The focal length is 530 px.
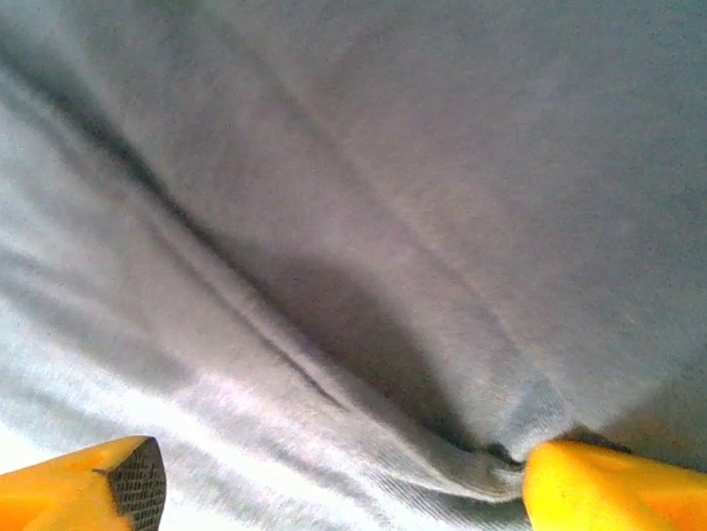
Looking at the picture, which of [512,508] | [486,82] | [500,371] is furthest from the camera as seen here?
[512,508]

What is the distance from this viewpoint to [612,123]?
6.0 centimetres

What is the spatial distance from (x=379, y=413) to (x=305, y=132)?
5.1cm

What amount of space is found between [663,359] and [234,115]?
0.224ft

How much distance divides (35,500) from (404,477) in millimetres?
63

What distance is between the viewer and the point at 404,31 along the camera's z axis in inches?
2.40

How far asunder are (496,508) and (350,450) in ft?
0.103

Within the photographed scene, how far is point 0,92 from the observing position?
3.22 inches

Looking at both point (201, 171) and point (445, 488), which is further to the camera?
point (445, 488)

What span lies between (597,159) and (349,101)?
0.101ft

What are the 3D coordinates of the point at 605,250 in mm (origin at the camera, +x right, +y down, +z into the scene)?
(32, -2, 68)

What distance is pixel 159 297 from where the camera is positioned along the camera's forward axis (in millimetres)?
98

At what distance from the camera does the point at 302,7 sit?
0.206 feet

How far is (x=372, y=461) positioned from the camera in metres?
0.104

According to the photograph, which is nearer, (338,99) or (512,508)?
(338,99)

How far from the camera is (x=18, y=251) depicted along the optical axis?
0.105m

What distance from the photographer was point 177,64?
0.234 feet

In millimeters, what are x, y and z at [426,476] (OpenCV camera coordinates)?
(14, 39, 99)

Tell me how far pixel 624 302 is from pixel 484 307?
18mm

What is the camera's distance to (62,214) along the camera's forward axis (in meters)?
0.094

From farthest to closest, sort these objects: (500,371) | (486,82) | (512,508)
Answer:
(512,508), (500,371), (486,82)

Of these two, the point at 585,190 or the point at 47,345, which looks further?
the point at 47,345

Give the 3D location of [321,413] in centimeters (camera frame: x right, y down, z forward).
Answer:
(-0.6, 2.8, 10.1)
